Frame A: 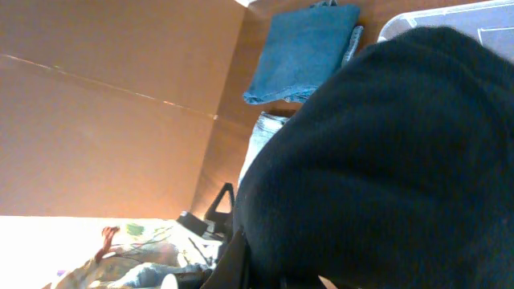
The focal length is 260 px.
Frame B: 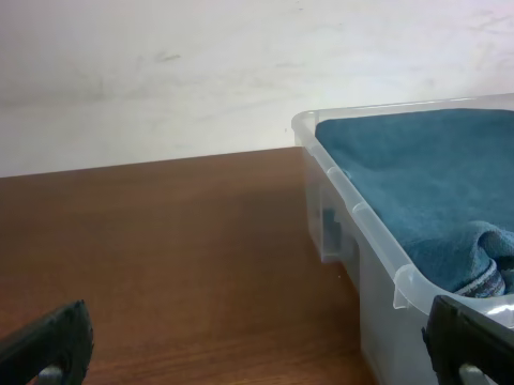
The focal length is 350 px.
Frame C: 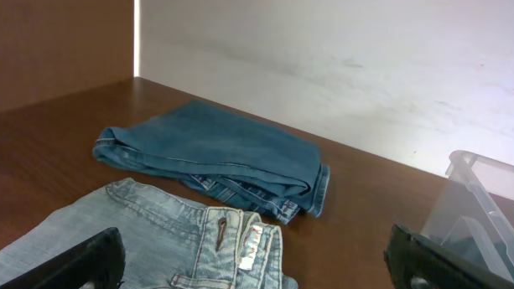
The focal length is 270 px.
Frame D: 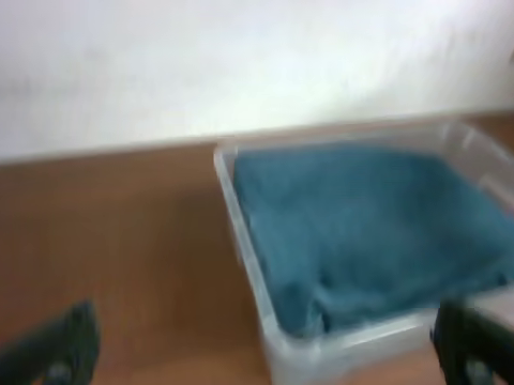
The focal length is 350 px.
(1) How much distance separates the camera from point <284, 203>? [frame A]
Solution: 79 millimeters
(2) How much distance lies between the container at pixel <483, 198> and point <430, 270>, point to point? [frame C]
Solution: 243 millimeters
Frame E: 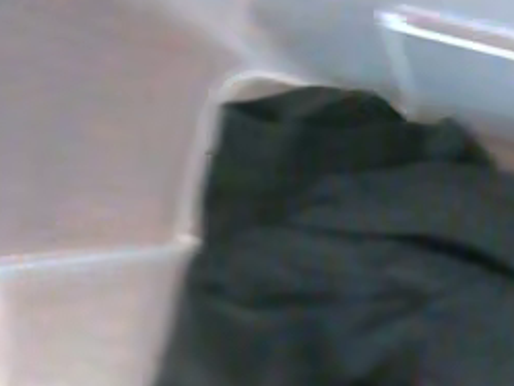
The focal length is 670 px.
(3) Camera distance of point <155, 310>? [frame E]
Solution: 276 millimeters
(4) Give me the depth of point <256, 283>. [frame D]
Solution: 290 millimeters
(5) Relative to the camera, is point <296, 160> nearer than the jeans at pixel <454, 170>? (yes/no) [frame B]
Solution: No
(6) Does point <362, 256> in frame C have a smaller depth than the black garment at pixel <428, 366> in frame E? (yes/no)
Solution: No
